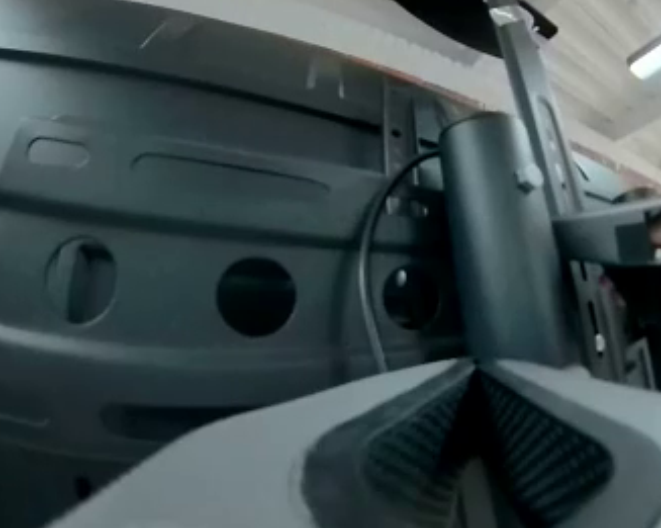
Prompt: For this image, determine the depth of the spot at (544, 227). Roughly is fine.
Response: 11 centimetres.

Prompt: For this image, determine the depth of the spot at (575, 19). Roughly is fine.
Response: 96 centimetres.

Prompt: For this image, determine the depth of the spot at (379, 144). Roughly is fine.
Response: 26 centimetres.

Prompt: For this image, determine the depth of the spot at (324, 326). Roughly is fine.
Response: 13 centimetres.

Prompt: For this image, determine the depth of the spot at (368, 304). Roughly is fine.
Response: 13 centimetres.

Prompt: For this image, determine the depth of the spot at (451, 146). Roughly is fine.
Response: 13 centimetres.

